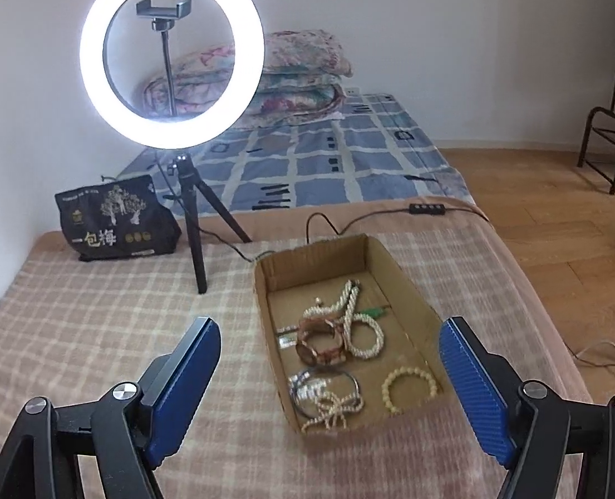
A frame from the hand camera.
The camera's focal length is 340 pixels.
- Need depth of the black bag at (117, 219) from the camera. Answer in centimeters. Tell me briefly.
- Estimated at 54.6 cm.
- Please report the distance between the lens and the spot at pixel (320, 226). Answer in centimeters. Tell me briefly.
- It's 60.5 cm away.
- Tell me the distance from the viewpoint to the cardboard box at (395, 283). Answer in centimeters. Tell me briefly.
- 41.8 cm or so.
